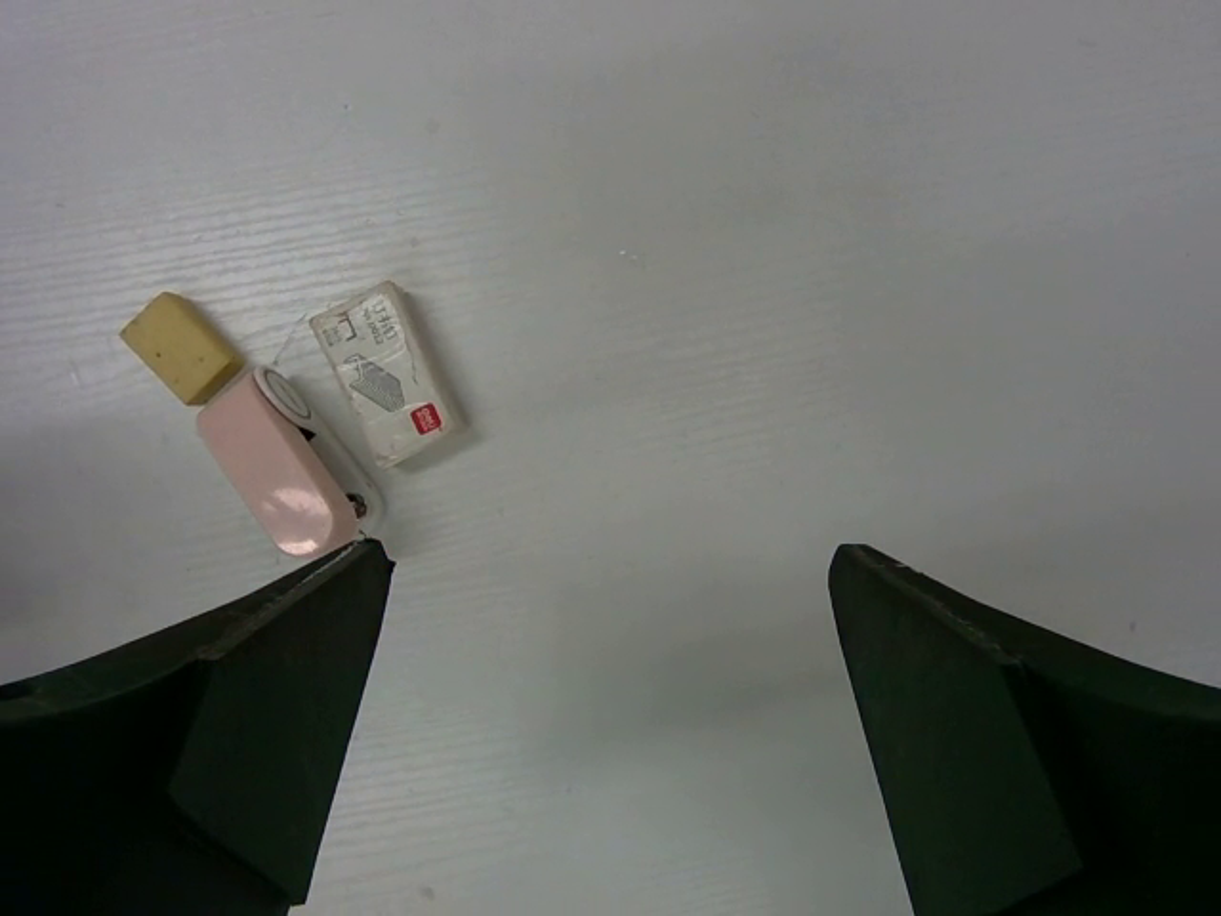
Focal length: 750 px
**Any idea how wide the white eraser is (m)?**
Something like 0.030 m.

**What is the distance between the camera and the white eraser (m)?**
I'd say 0.243 m.

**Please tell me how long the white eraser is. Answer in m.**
I'd say 0.054 m.

